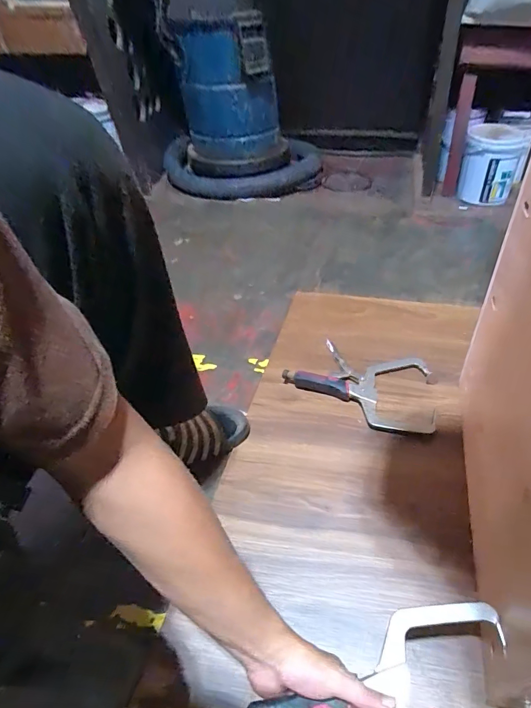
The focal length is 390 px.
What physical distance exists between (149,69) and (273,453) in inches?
61.46

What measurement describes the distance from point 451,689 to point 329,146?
206.3 centimetres

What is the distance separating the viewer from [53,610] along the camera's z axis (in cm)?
51.5

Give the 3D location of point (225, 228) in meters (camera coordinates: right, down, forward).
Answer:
(-0.101, -0.385, 1.483)

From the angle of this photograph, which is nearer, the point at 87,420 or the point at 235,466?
the point at 87,420

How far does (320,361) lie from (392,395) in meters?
0.175

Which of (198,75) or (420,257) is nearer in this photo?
(420,257)

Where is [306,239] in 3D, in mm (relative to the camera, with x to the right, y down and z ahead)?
(154, -334, 1336)

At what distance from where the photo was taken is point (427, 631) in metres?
0.414

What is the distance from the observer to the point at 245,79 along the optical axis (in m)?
1.554

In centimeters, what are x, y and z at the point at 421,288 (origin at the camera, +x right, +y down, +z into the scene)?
(44.5, -16.8, 107.8)

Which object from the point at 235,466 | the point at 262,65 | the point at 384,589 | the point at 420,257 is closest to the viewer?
the point at 384,589

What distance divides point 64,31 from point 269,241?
1079mm

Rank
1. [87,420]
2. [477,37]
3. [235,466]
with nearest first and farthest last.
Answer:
1. [87,420]
2. [235,466]
3. [477,37]

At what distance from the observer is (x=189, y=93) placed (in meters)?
1.671

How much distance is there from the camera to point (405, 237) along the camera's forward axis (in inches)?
49.48

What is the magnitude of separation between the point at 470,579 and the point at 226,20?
167.9 cm

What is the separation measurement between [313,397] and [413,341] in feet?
0.939

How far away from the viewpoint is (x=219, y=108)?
5.346 feet

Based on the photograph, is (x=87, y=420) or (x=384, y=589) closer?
(x=87, y=420)

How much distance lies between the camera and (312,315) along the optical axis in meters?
0.981

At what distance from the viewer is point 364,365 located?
79.8cm

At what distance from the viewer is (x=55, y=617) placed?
50.9 cm
